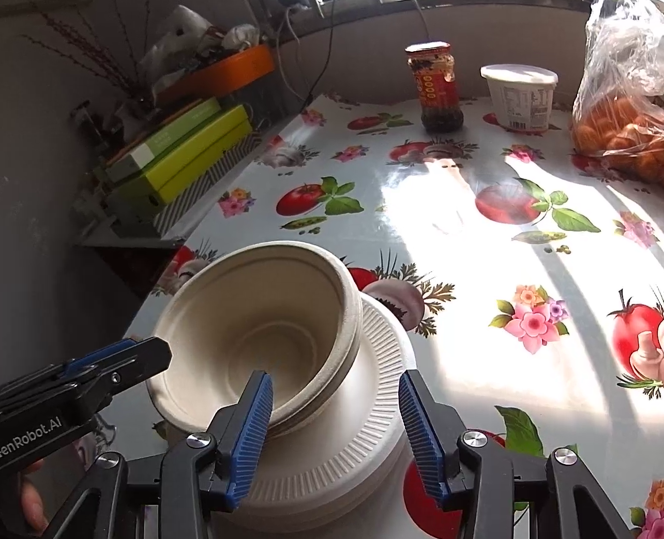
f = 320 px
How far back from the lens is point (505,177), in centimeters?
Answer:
30.7 cm.
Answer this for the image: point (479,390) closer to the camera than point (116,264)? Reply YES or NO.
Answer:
YES.
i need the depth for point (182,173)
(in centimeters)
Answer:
51.3 cm.
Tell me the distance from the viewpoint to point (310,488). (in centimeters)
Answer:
13.1 cm.
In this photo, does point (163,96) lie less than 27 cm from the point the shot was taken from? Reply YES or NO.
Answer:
NO.
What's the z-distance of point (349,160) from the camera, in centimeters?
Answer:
43.8 cm.
